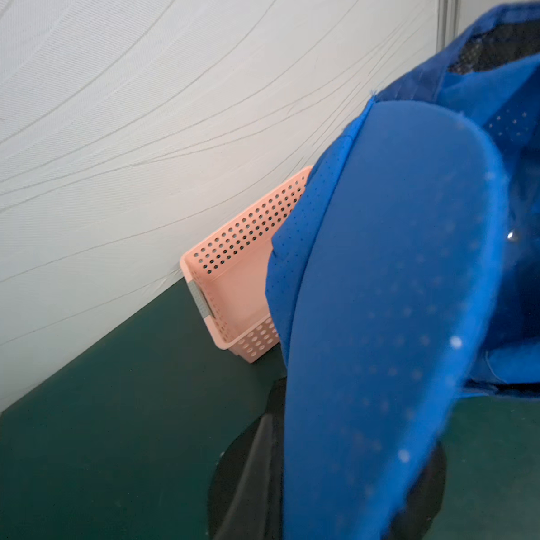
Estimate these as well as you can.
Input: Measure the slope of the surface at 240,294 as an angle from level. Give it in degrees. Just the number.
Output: 2
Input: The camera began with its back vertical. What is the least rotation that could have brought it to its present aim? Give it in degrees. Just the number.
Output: 49
